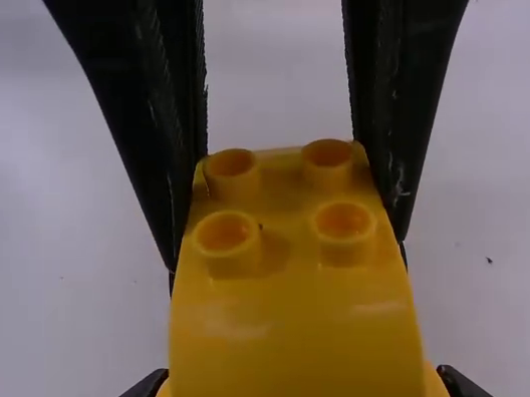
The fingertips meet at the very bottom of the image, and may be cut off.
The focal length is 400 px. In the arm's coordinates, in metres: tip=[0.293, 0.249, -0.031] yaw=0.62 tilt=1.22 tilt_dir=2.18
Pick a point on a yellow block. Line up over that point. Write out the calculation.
Yellow block: pixel (295, 348)
Going straight down, the gripper lands at: (305, 389)
Error right in the picture: about -0.002 m
Error up in the picture: about -0.015 m (measured parallel to the ground, though from here the point appears above the landing spot)
Picture right, in the arm's axes = (cos(yaw), sin(yaw)) = (cos(0.62), sin(0.62)) = (0.814, 0.581)
Picture up, in the arm's axes = (-sin(yaw), cos(yaw)) = (-0.581, 0.814)
Move = error right * picture right + error up * picture up = -0.002 * (0.814, 0.581) + (-0.015) * (-0.581, 0.814) = (0.007, -0.013) m
Target = tip + move = (0.293, 0.249) + (0.007, -0.013) = (0.300, 0.236) m
Distance to move = sqrt(0.007^2 + (-0.013)^2) = 0.015 m
Lined up before moving (within 0.02 m)? 0.015 < 0.02, so yes
